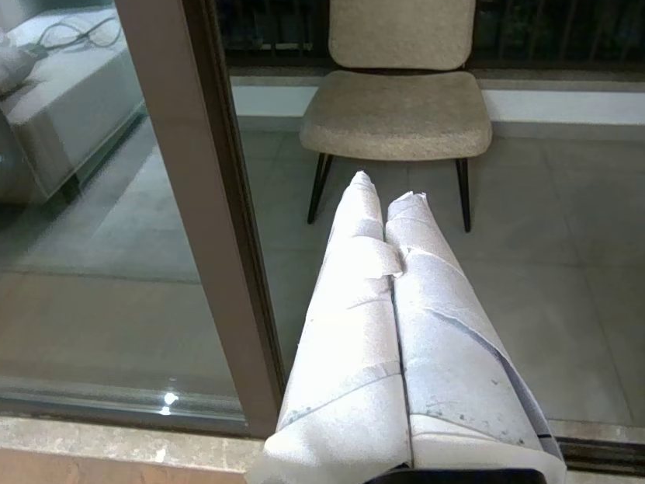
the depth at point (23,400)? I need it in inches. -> 50.9 inches
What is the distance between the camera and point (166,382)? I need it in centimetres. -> 117.3 centimetres
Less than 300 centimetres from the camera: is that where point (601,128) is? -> yes
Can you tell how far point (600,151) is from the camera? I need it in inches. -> 83.9 inches
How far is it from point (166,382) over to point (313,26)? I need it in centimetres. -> 176.5 centimetres
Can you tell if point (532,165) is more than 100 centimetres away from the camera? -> yes
